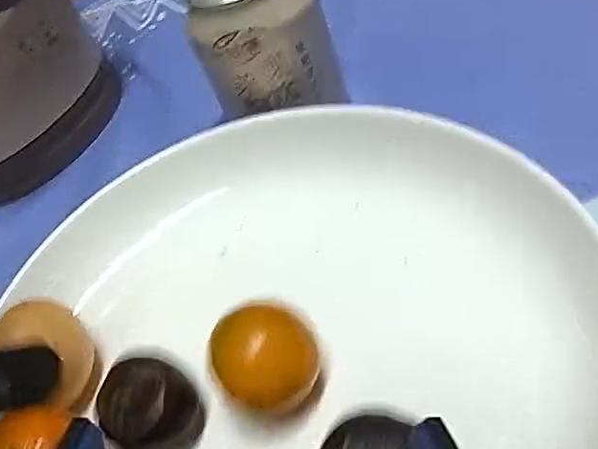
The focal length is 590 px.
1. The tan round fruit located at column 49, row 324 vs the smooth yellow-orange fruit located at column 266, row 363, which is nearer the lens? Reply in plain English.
The smooth yellow-orange fruit is nearer the lens.
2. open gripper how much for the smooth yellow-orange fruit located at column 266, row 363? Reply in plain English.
Something like 3.8 cm.
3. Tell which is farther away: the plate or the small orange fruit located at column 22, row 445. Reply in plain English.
That's the plate.
